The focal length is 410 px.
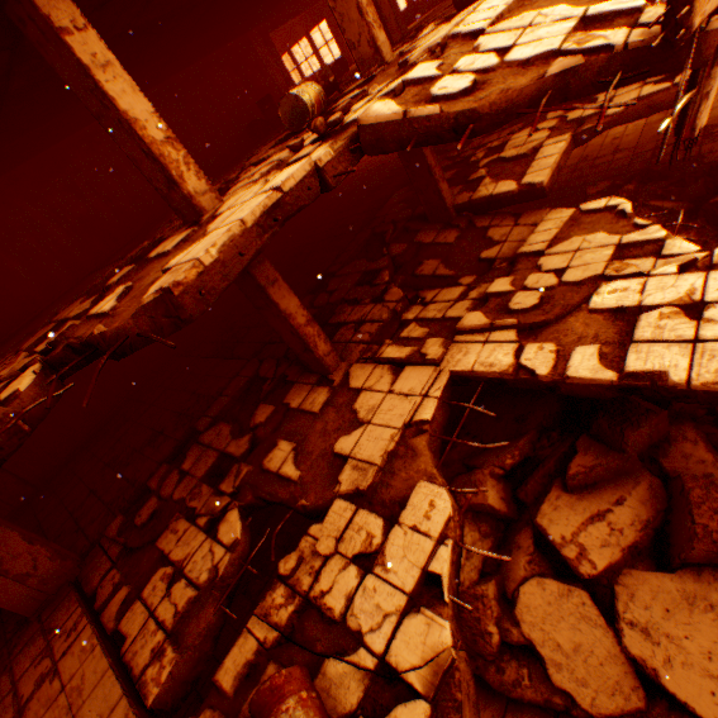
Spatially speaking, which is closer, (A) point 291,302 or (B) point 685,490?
(B) point 685,490

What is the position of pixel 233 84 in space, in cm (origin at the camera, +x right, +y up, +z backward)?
(-420, 917, -1391)

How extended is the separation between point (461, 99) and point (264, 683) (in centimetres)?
559

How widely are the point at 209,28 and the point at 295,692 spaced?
44.0ft

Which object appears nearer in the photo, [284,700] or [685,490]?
[284,700]

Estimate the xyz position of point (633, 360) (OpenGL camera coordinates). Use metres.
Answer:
(2.87, -0.02, -4.24)

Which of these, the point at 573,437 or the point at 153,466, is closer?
the point at 573,437

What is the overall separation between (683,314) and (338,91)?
7.12 meters

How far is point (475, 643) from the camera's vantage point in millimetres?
4935

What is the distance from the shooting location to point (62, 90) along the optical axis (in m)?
7.44

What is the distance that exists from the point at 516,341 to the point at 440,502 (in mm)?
2398

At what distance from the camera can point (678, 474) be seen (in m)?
4.75

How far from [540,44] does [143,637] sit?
8.13 m

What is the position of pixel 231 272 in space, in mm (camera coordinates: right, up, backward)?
(-1112, 741, -3553)

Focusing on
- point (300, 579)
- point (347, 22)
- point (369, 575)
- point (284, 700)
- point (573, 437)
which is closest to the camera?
point (284, 700)

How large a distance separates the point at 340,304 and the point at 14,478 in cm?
919

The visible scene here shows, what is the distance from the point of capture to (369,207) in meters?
12.7

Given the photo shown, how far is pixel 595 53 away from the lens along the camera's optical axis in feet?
12.7

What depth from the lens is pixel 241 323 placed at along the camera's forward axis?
11.2 metres

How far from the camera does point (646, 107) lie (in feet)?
27.7

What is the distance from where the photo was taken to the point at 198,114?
13089 mm

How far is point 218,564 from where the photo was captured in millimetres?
5228

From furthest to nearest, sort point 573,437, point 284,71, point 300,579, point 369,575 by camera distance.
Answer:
point 284,71 > point 573,437 > point 300,579 > point 369,575
